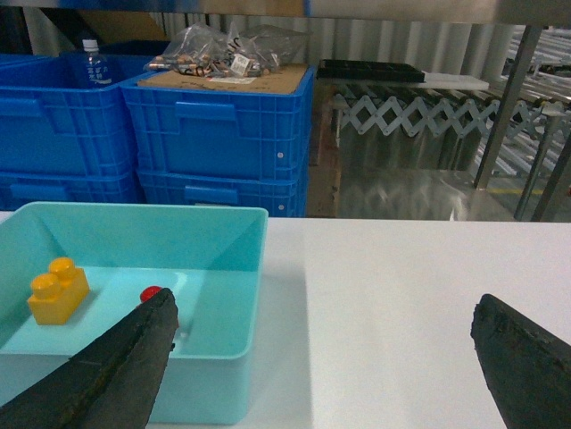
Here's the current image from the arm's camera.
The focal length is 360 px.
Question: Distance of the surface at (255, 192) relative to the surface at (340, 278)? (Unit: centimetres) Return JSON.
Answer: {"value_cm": 26.0}

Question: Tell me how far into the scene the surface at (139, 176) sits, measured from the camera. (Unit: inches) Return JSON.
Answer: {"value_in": 27.4}

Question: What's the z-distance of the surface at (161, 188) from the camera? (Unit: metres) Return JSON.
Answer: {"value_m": 0.702}

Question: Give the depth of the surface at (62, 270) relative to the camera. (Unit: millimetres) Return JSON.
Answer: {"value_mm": 412}

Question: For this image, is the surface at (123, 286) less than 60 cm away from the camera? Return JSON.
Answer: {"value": true}

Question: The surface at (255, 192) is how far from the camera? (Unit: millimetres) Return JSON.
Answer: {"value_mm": 682}

